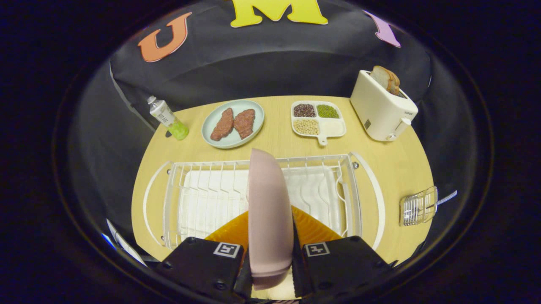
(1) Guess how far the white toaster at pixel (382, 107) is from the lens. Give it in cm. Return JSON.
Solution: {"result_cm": 23.3}
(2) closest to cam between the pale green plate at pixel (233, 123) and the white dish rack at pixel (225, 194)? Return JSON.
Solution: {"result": "white dish rack"}
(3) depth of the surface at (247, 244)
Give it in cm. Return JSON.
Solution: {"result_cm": 7.3}
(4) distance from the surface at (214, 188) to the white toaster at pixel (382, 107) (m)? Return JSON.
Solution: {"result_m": 0.477}
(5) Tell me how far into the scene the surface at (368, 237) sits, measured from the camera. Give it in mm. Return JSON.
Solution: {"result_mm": 205}
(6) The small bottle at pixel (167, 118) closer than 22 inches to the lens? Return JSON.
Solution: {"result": true}
